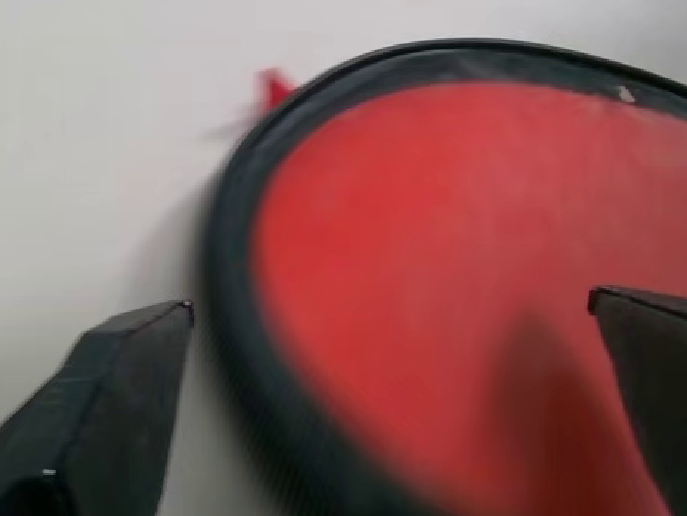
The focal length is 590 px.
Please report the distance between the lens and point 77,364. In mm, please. Roughly 72 mm
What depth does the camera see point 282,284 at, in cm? Roughly 11.5 cm
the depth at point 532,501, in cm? Roughly 9.2 cm
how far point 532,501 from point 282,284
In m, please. Roughly 0.058 m
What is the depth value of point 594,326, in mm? Roughly 119 mm
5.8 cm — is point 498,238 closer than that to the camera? No
